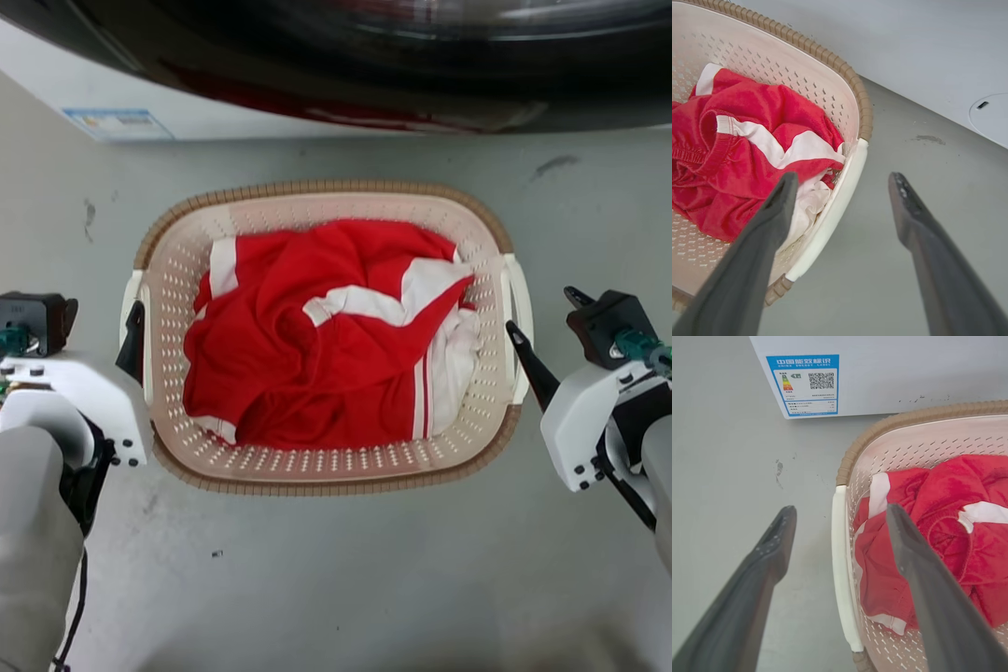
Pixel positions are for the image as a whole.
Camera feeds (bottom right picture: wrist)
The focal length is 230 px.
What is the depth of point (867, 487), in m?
0.305
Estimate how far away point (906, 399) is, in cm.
31.2
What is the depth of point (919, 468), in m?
0.292
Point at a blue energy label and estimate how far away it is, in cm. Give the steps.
Pixel: (803, 383)
Edges: (776, 386), (838, 385)
Span in the image = √((838 − 776)² + (386 − 385)²) = 62 px
Actual span ≈ 7.3 cm
Distance from the camera = focal length × actual span / span in the image = 230 × 7.3 / 62 = 27.1 cm
